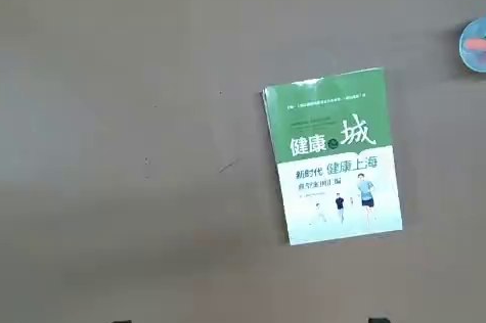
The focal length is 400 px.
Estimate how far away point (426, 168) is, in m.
0.631
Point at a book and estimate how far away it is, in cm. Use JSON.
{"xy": [328, 122], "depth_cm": 57.8}
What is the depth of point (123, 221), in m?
0.638
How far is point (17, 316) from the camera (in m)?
0.658
